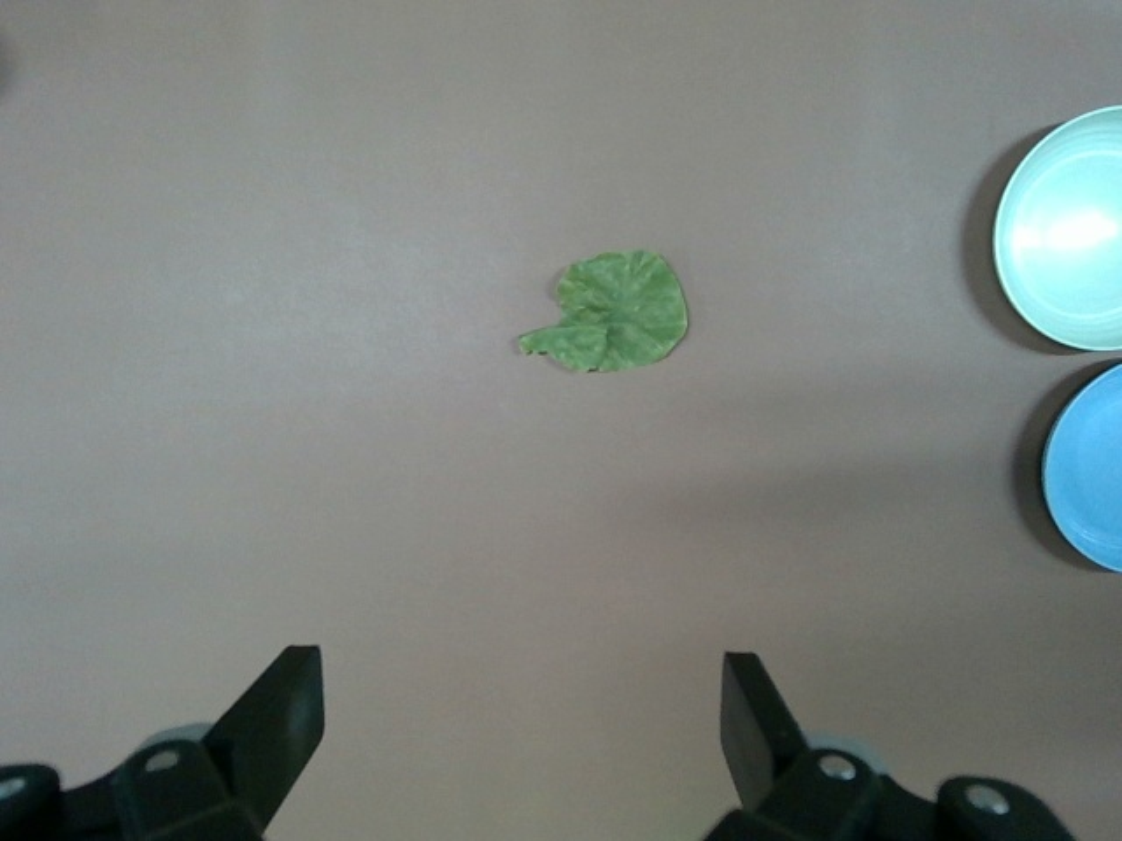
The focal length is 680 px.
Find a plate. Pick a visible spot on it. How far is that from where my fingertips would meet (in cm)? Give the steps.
Where the fingertips would meet: pixel (523, 684), depth ≈ 16.4 cm
Plate: pixel (1058, 226), depth ≈ 57.7 cm
Forward = object depth − fingertip depth = 57.7 − 16.4 = 41.3 cm
Right of the fingertips ≈ 43.1 cm
Down from the fingertips ≈ -23.5 cm
Total distance = √(forward² + right² + down²) = √(41.3² + 43.1² + (-23.5)²) = 64.2 cm
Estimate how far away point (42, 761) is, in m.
0.661
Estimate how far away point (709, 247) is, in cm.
59.4
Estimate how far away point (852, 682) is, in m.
0.633
